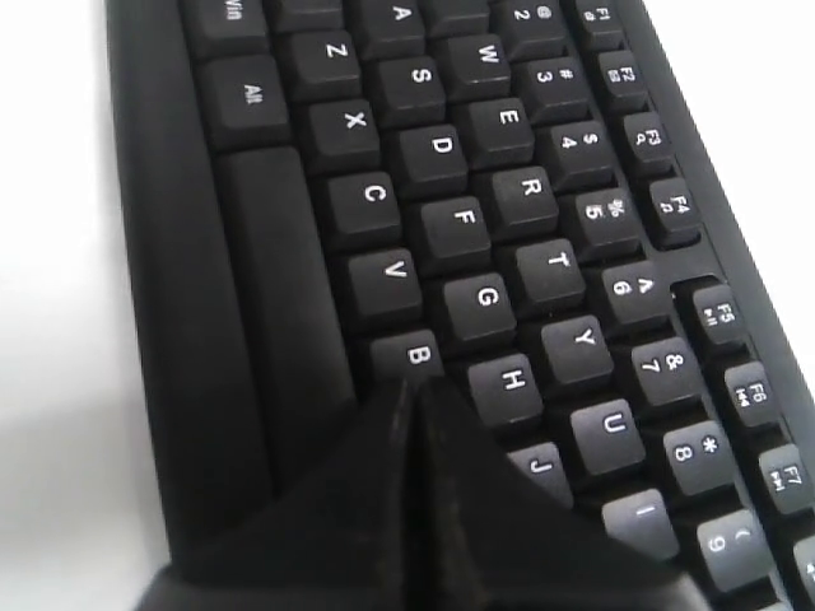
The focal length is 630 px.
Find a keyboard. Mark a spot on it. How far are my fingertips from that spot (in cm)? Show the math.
Where the fingertips would meet: pixel (415, 455), depth ≈ 12.0 cm
Keyboard: pixel (377, 191), depth ≈ 14.2 cm
Forward = object depth − fingertip depth = 14.2 − 12.0 = 2.2 cm
Right of the fingertips ≈ -0.8 cm
Down from the fingertips ≈ -5.4 cm
Distance = √(forward² + right² + down²) = √(2.2² + (-0.8)² + (-5.4)²) = 5.9 cm
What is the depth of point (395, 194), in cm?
14.5
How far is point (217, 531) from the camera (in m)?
0.12
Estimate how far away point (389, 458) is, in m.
0.08
